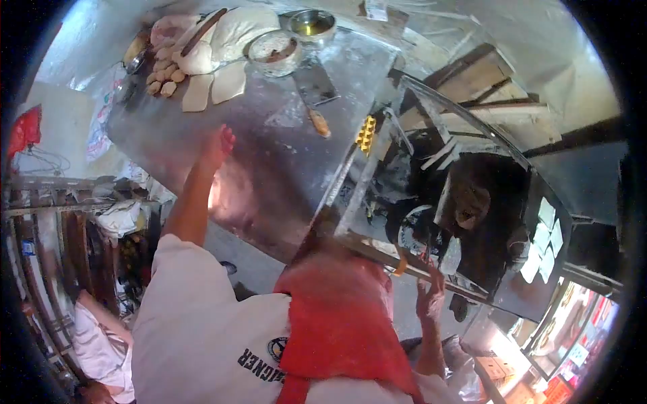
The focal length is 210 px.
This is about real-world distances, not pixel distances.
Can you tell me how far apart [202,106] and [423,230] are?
1.270 meters

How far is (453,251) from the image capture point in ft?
2.955

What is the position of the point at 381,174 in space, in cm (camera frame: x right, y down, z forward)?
(36.6, -18.0, 116.3)

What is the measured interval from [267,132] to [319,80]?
0.223 metres

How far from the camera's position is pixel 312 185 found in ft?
1.839

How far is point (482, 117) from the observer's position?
512mm

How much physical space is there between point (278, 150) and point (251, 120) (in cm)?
13.9

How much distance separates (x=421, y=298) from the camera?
0.442m

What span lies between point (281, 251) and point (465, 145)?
84.7 centimetres

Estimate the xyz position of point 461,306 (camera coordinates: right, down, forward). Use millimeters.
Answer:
(1040, 736, 1096)

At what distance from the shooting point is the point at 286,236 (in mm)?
572

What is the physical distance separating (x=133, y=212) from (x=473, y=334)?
288.0 cm

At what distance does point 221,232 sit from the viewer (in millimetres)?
1203

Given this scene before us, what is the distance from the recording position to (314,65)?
0.543 m

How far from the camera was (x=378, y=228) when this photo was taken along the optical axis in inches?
47.20

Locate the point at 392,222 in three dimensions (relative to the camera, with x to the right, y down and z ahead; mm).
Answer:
(442, 102, 1180)

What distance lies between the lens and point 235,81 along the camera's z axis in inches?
22.33
